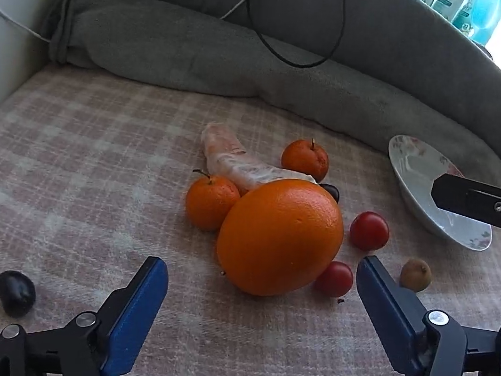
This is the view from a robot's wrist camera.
Would a robot be mistaken if it reported that the big orange located at (280, 235) appears left of the brownish fruit located at (416, 273) in the camera image?
no
Suppose the brownish fruit located at (416, 273) and the big orange located at (280, 235) swapped spots. In the image, which side of the big orange located at (280, 235) would the brownish fruit located at (416, 273) then be on: right or left?
left
